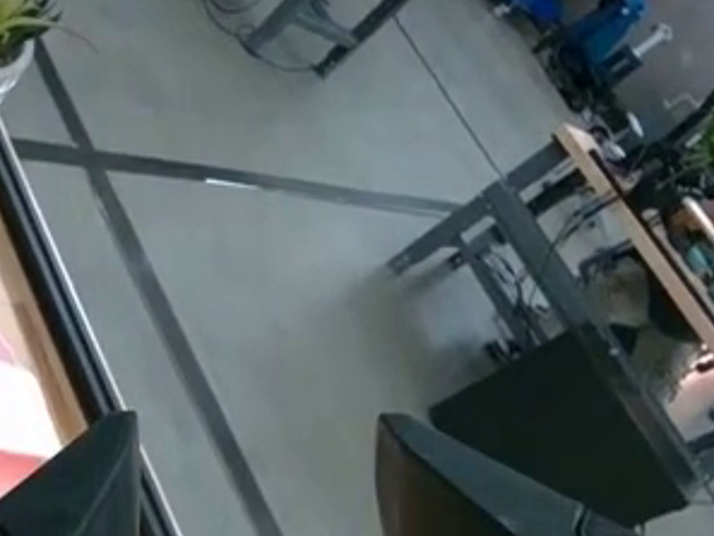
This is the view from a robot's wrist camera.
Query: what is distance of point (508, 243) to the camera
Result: approximately 3.28 m
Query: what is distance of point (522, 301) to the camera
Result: approximately 3.26 m
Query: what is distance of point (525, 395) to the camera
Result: approximately 2.67 m
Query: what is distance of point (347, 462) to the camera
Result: approximately 2.29 m
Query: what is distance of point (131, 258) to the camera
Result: approximately 2.05 m
